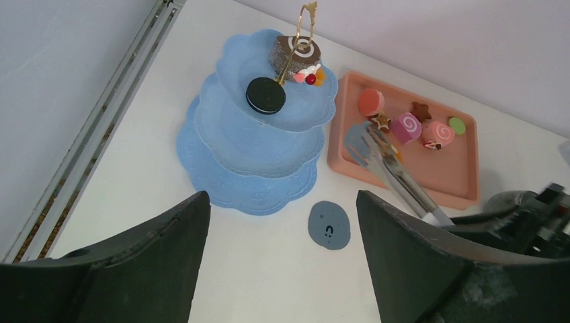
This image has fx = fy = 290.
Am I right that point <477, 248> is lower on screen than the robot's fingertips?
Yes

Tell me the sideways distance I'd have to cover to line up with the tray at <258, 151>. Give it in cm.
Left: 3.9 cm

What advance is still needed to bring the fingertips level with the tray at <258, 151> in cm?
~20.3 cm

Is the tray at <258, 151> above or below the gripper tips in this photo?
Above

